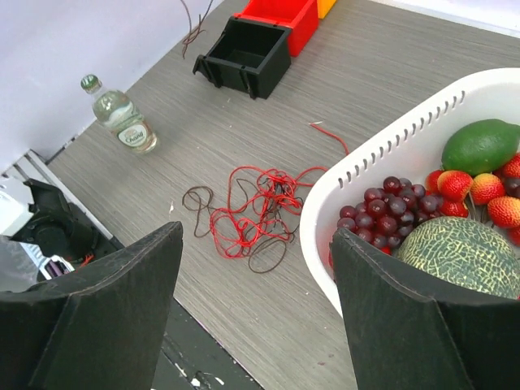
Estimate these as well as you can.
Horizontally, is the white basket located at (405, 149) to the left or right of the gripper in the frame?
right
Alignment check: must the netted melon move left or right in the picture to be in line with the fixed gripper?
left
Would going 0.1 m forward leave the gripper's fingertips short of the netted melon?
no
